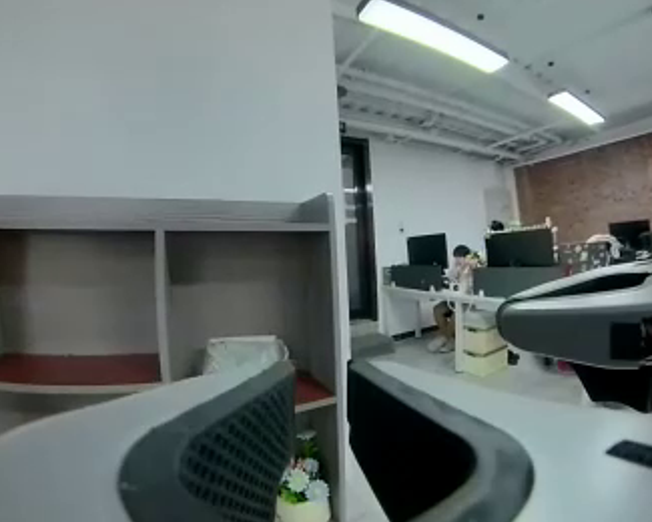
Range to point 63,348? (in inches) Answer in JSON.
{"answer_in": 16}
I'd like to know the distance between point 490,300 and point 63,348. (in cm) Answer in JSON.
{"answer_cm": 254}
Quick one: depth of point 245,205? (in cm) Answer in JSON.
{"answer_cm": 52}
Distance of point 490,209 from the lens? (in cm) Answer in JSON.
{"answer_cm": 425}
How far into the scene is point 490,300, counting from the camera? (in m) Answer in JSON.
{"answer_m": 2.27}
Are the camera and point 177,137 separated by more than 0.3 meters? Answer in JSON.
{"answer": true}
